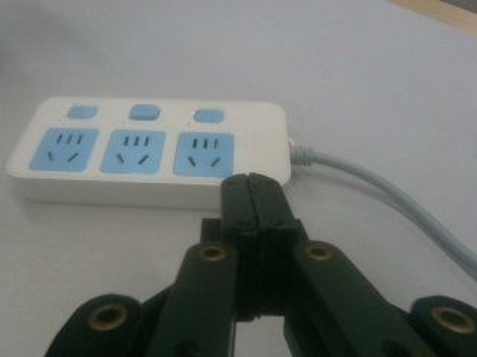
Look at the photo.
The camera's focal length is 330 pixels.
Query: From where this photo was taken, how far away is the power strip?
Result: 0.192 metres or so.
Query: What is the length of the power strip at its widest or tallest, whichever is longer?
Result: I'd guess 0.165 metres.
